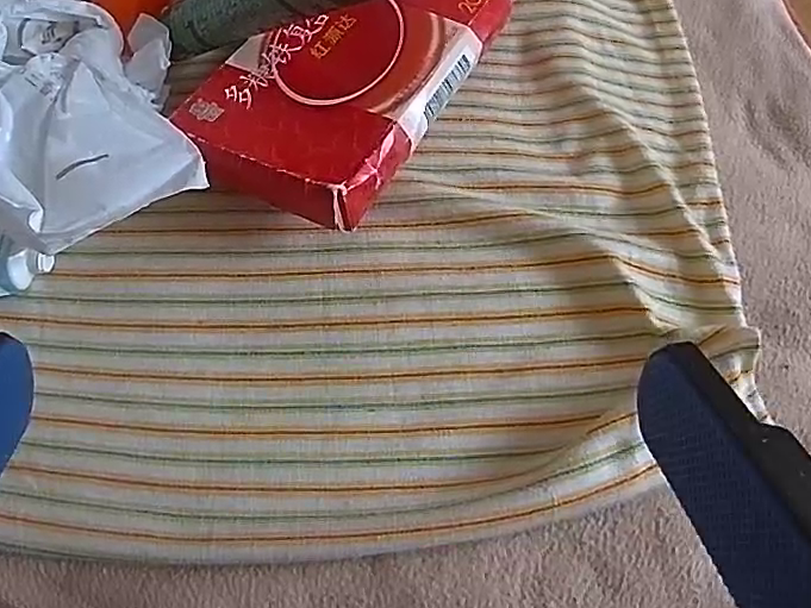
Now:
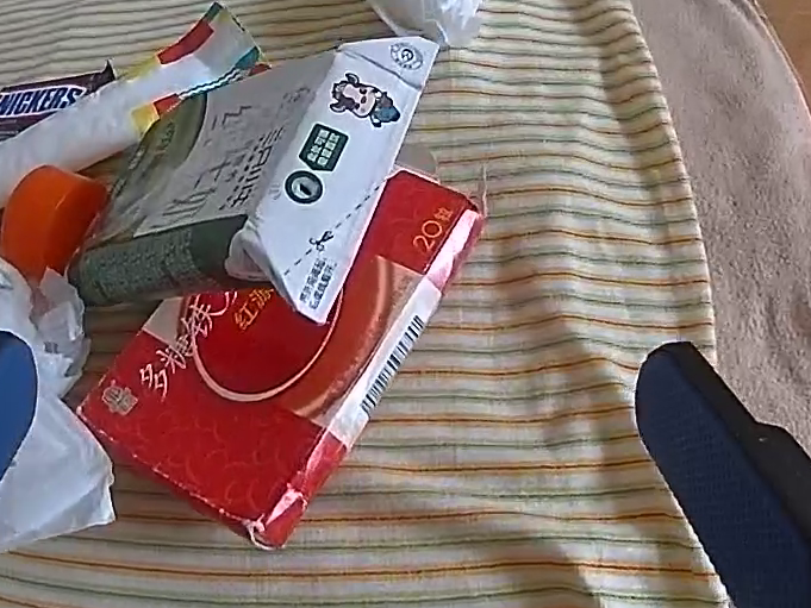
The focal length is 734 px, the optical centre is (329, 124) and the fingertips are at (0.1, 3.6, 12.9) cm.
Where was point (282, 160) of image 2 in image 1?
out of view
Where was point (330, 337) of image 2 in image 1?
[395, 61]
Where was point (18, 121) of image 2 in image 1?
out of view
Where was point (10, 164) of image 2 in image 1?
out of view
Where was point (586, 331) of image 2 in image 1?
[598, 95]
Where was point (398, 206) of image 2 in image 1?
out of view
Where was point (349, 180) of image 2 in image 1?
out of view
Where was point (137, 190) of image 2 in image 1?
out of view
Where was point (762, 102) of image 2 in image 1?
out of view
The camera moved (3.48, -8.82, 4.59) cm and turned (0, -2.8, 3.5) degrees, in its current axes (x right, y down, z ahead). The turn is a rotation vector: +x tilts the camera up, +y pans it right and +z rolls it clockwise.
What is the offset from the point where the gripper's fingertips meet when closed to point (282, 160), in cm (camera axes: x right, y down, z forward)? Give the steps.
Match in image 1: out of view, so can't triangulate
Depth by eye: about 18.9 cm
Right of the camera = (x - centre x) * depth / focal length = (282 - 329) * 18.9 / 734 = -1.2 cm
Down from the camera = (y - centre y) * depth / focal length = (160 - 124) * 18.9 / 734 = 0.9 cm
From the fingertips = (right, down, depth) - fingertips = (-1.2, 0.9, 18.9) - (0.1, 3.6, 12.9) = (-1.3, -2.7, 6.0) cm
Between the fingers? no
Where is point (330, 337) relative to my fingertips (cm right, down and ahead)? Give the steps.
Match in image 1: (395, 61)
Lens distortion: small
With the camera's turn undone = (395, 61) rotated by (0, 2.8, -3.5) degrees = (427, 56)
Parallax in y = 56 - 337 = -281 px
Pixels from centre = 56 - 124 = -68 px
Depth = (focal length * move down - pixels from centre * move ahead) / parallax = (734 * (-8.82) - (-68) * 4.59) / (-281) = (-6473.88 - (-312.12)) / (-281) = -6161.76 / (-281) = 21.9 cm
Right of the camera = (x - centre x) * depth / focal length = (330 - 329) * 21.9 / 734 = 0.0 cm
Down from the camera = (y - centre y) * depth / focal length = (337 - 124) * 21.9 / 734 = 6.4 cm
From the fingertips = (right, down, depth) - fingertips = (0.0, 6.4, 21.9) - (0.1, 3.6, 12.9) = (-0.1, 2.8, 9.0) cm
Between the fingers? no
